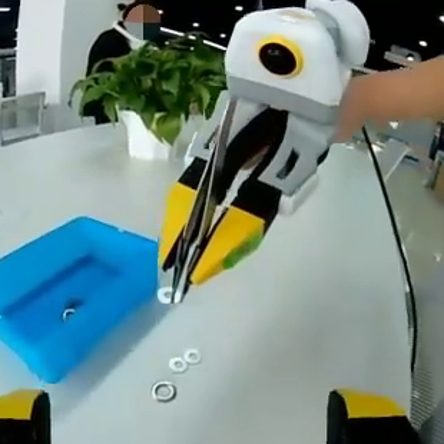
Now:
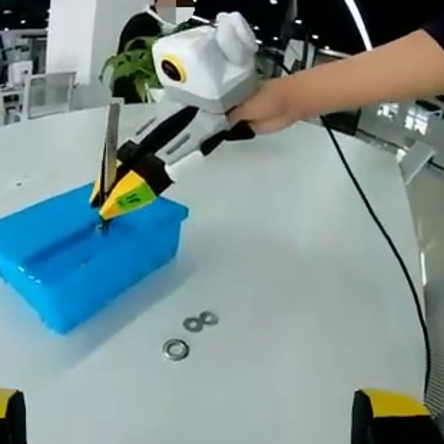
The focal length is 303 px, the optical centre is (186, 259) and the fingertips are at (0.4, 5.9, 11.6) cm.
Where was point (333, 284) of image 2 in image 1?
[317, 305]
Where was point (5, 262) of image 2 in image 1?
out of view
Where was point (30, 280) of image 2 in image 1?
[16, 331]
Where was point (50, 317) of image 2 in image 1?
[40, 368]
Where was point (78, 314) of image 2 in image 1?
[66, 363]
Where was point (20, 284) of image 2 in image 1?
[6, 335]
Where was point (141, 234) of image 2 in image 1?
[118, 274]
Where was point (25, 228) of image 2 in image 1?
[5, 277]
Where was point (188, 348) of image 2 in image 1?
[176, 390]
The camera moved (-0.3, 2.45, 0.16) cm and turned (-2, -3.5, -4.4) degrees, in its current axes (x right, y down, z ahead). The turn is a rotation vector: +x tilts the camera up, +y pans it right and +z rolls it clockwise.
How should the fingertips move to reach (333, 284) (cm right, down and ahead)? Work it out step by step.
Same point in image 1: (317, 305)
Lens distortion: too large to triangulate
Depth by eye ≈ 30.6 cm
Right of the camera ≈ 16.2 cm
Down from the camera ≈ 2.7 cm
Offset = (right, down, depth) - fingertips = (16.2, 2.7, 30.6) - (0.4, 5.9, 11.6) = (15.8, -3.2, 19.0) cm
Between the fingers? no
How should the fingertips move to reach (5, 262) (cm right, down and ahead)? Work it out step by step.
Same point in image 1: out of view, so can't triangulate
Depth by eye ≈ 20.7 cm
Right of the camera ≈ -14.2 cm
Down from the camera ≈ 0.3 cm
Offset = (right, down, depth) - fingertips = (-14.2, 0.3, 20.7) - (0.4, 5.9, 11.6) = (-14.6, -5.6, 9.1) cm
Between the fingers? no
